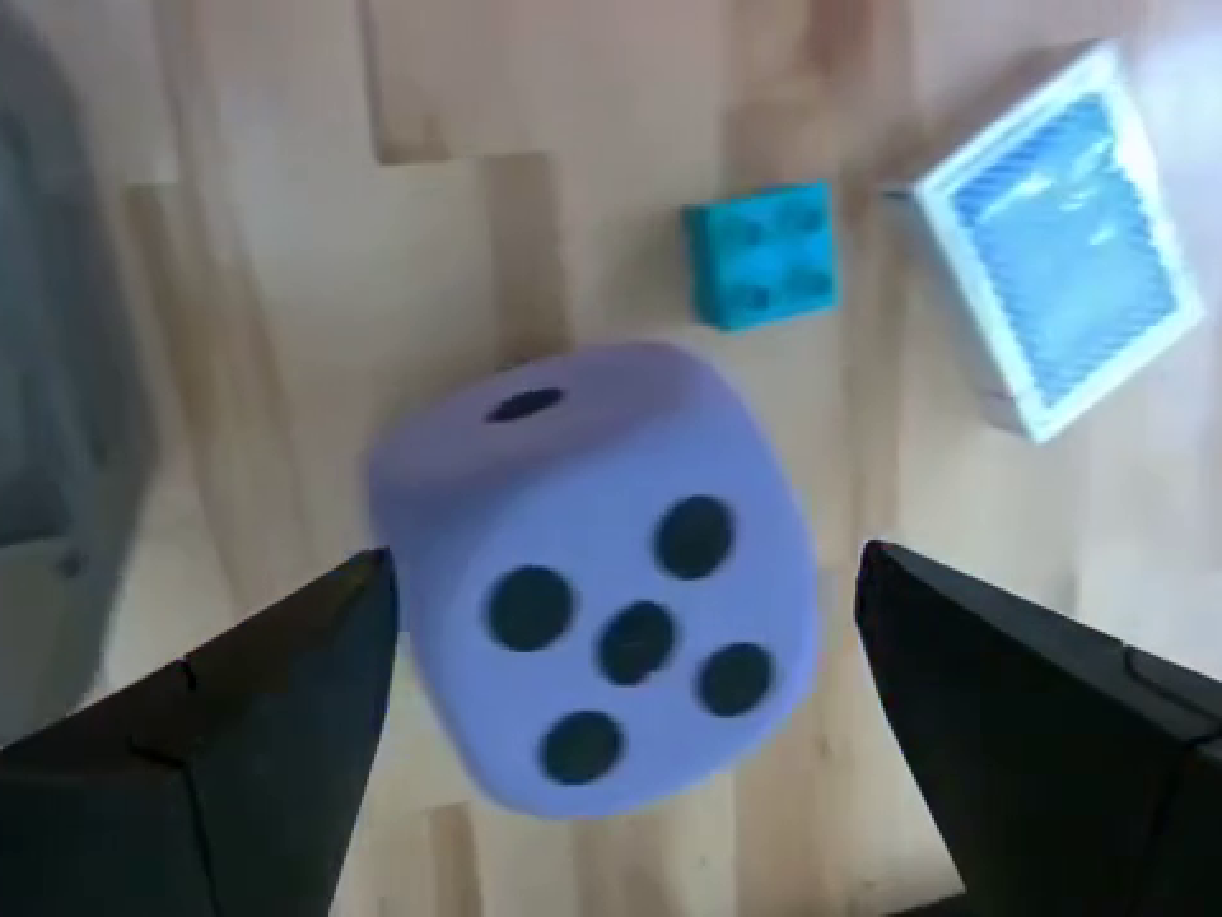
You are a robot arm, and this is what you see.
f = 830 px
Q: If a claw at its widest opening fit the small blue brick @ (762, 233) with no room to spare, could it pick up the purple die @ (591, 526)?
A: no
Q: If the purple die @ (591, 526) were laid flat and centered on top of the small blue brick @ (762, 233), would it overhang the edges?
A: yes
